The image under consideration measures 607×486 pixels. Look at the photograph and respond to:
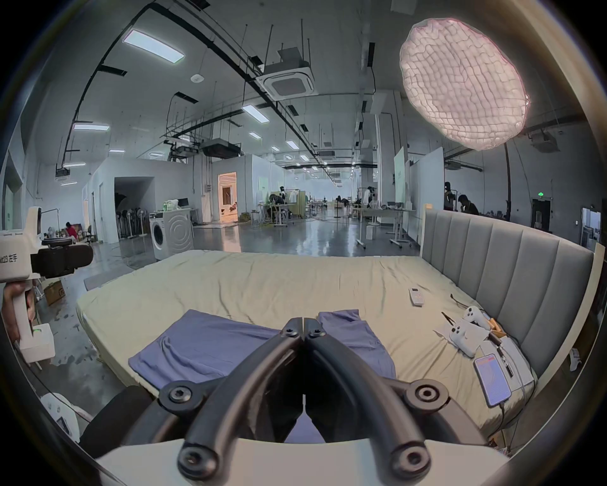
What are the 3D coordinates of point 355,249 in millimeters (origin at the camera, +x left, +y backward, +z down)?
(-938, -3184, 122)

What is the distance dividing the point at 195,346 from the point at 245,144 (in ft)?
29.98

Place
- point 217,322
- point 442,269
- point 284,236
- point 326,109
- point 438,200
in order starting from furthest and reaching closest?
point 326,109, point 284,236, point 438,200, point 442,269, point 217,322

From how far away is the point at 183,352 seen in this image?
36.4 centimetres

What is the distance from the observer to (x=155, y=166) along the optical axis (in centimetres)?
533.7

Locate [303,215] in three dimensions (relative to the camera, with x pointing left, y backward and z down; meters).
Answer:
(-0.011, -7.801, -1.188)

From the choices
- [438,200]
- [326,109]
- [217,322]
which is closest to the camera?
[217,322]

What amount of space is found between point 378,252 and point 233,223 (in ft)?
19.42

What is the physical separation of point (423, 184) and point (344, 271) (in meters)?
3.12

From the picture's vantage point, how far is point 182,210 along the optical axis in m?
2.55

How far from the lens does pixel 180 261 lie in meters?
1.15

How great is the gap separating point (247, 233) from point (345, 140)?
6.31 metres

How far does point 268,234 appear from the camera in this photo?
4.88 metres

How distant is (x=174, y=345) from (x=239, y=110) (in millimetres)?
5872

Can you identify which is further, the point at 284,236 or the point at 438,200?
the point at 284,236

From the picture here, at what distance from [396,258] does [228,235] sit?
4581 mm

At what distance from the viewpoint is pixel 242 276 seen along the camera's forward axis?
2.990 ft

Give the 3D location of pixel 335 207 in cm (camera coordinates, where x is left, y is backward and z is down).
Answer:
(-138.1, -760.7, -153.2)

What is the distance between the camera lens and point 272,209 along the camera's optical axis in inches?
279.45

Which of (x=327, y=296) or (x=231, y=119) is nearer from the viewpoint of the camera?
(x=327, y=296)

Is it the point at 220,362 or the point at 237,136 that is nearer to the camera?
the point at 220,362

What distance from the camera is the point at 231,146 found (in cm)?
658.8

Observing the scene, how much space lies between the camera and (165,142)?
4983mm
